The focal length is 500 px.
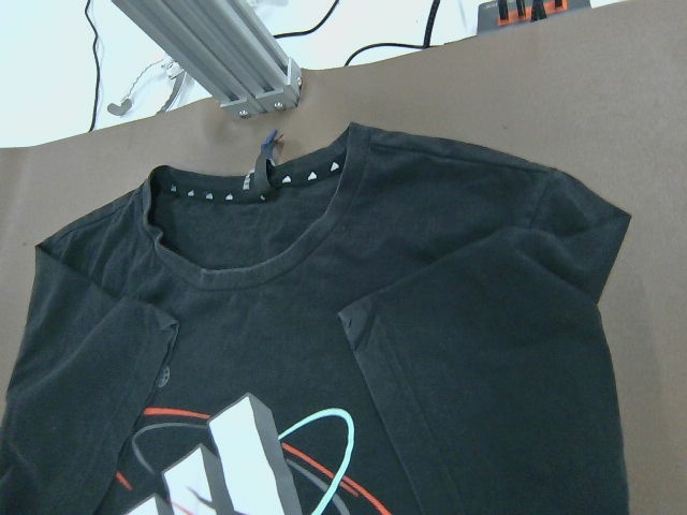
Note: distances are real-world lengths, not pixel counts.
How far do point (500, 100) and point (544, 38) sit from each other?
5.4cm

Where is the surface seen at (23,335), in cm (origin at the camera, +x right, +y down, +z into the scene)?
(-30.1, 7.4, 46.3)

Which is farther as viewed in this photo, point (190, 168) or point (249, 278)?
point (190, 168)

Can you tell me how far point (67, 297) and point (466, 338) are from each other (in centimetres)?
35.2

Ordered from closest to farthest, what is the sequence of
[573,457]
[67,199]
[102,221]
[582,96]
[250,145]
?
[573,457] < [582,96] < [250,145] < [102,221] < [67,199]

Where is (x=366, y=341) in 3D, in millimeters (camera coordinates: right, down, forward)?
(14, 57, 327)

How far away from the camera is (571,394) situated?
0.269 m

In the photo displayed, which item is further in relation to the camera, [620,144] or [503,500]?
[620,144]

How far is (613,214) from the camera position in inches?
11.49

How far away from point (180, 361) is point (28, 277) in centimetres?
21.7

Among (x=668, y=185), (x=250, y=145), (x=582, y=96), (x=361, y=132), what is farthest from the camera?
(x=250, y=145)

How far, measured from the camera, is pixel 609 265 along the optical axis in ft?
0.931

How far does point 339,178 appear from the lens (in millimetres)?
374

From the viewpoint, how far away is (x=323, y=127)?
0.393 metres

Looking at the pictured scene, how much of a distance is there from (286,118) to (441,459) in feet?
0.921

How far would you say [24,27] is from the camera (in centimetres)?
83.2

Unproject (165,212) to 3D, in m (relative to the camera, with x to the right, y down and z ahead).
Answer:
(-0.154, -0.037, 0.428)

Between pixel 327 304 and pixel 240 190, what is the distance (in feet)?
0.418

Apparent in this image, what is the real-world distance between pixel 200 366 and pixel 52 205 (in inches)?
10.31

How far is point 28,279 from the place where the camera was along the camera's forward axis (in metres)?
0.482

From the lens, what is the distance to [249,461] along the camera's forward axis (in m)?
0.336

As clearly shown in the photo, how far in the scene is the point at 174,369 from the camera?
382mm

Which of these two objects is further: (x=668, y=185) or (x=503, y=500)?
(x=668, y=185)
